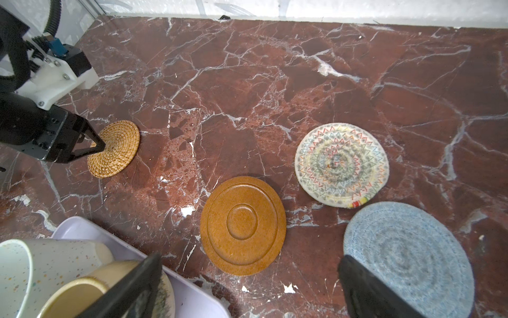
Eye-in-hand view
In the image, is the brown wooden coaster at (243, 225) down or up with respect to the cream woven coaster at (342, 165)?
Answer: Down.
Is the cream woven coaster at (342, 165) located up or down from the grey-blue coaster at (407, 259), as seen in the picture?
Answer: Up.
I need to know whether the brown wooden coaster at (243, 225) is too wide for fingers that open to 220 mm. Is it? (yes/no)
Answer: No.
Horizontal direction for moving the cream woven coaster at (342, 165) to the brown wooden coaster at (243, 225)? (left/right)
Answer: Left.
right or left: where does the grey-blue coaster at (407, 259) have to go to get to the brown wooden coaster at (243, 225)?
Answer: Left.
